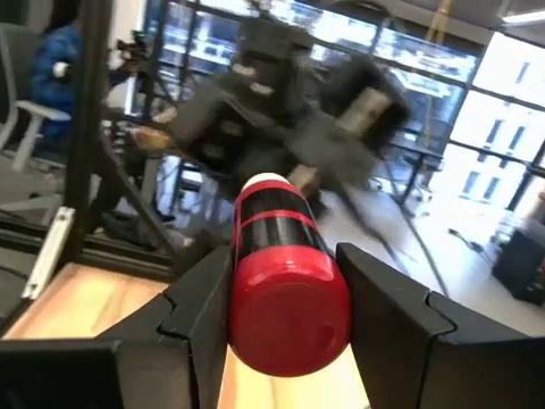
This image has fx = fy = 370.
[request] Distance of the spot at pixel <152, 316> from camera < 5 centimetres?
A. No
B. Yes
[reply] A
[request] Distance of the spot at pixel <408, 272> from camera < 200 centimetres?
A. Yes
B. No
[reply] B
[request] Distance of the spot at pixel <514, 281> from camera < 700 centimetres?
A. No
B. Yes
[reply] B
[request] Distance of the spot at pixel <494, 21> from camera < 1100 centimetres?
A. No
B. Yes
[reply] B
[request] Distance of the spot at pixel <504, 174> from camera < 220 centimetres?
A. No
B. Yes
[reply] A
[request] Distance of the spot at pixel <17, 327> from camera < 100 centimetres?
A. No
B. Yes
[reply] B
